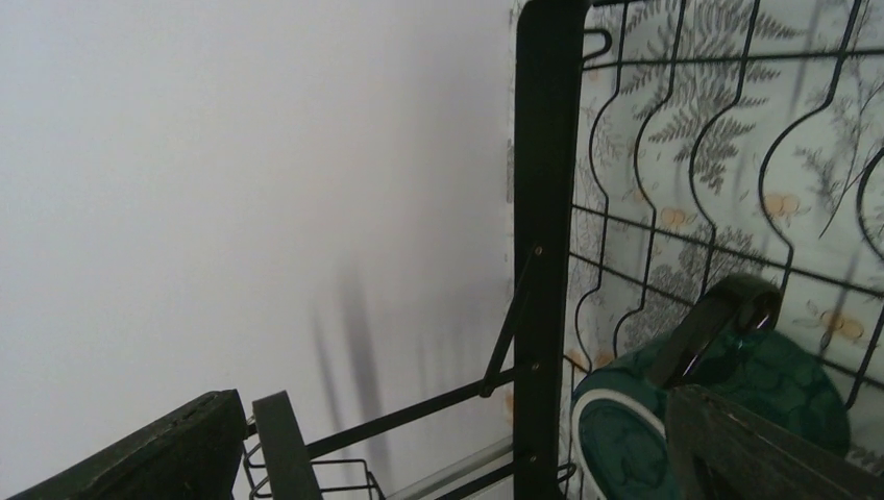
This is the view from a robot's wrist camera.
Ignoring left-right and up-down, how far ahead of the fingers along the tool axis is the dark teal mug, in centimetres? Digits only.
9.1
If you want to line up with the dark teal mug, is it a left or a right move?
right
